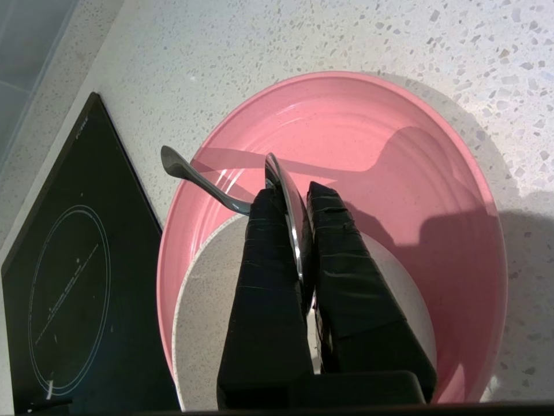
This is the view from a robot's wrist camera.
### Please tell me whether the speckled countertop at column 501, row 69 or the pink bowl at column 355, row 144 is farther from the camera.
The pink bowl is farther.

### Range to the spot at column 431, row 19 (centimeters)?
Roughly 18.5 cm from the viewpoint.

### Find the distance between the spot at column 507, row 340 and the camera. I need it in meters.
Around 0.143 m.

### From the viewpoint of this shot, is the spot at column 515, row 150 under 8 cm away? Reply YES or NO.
NO

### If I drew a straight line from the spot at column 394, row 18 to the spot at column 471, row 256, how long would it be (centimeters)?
Roughly 13.0 cm in a straight line.

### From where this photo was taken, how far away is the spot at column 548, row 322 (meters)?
The depth is 0.136 m.

